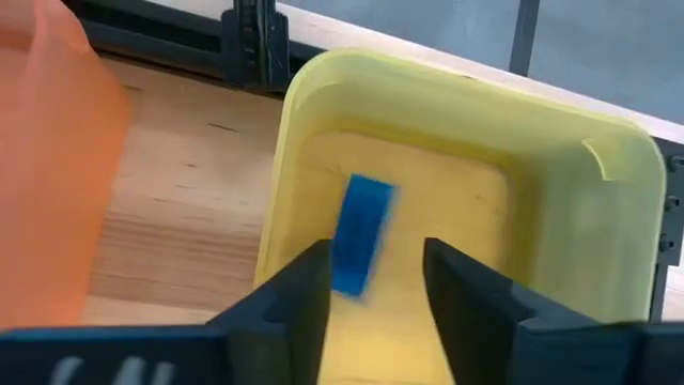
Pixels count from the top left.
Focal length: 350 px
Query: What's the straight-line gap from fingertip to the yellow bin at [609, 266]?
Result: 9.5 cm
